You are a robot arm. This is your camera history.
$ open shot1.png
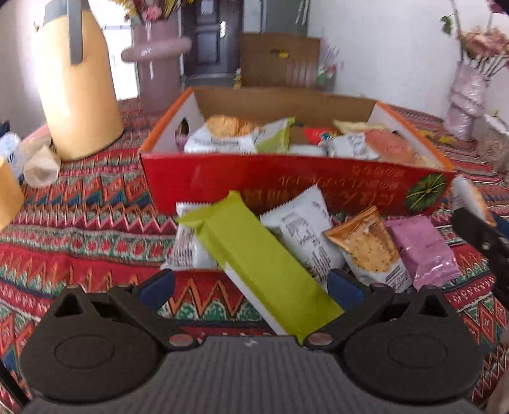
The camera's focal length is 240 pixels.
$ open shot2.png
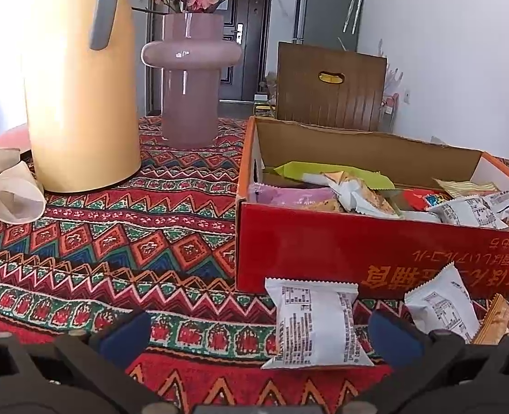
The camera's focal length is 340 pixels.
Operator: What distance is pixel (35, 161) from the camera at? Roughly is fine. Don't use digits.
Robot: thirty-three centimetres
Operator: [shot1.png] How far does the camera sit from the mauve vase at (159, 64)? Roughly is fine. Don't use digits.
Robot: thirty-seven centimetres
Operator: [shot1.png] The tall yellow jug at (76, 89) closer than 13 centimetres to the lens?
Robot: no
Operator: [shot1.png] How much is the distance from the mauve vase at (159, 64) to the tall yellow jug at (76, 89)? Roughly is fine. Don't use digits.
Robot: eighteen centimetres
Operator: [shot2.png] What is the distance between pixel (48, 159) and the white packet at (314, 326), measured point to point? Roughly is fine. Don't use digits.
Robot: thirty-two centimetres
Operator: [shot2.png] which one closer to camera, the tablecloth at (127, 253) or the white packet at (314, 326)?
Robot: the white packet
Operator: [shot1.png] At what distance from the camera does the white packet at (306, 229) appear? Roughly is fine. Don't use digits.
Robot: seventeen centimetres
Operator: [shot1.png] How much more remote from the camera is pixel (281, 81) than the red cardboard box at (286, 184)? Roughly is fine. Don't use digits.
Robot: eighty-four centimetres
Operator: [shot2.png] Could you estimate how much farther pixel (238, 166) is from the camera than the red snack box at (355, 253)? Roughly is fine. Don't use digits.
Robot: twenty-three centimetres
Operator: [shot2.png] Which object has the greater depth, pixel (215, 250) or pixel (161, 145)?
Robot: pixel (161, 145)
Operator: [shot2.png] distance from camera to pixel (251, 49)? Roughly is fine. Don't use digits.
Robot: four hundred thirty-two centimetres
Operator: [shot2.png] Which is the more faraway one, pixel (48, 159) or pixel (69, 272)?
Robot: pixel (48, 159)
